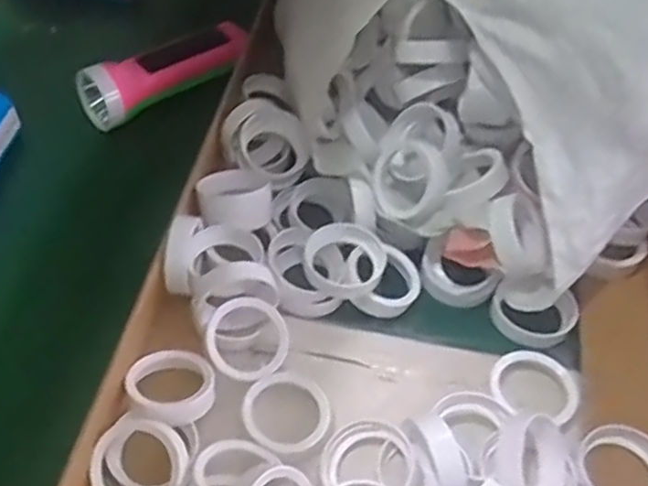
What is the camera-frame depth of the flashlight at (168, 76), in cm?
60.5
